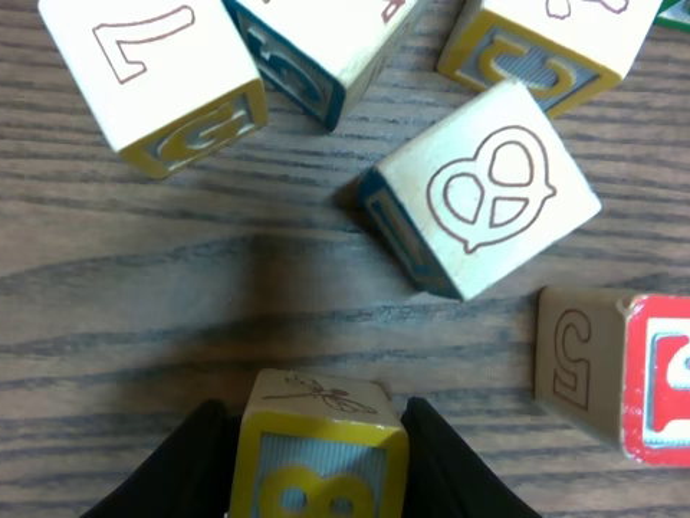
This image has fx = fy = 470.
(1) Estimate the distance between the camera and the spot at pixel 216,276.
Solution: 0.11m
(2) the depth at the spot at pixel 13,428?
Solution: 0.10m
(3) what is distance of the spot at pixel 431,360 to the camera
Solution: 0.11m
(4) How far from the camera would you say the spot at pixel 321,253 is?
Solution: 0.11m
(5) Could you check if the spot at pixel 38,271 is closer to the camera than 0.18m? True or false?
Solution: true
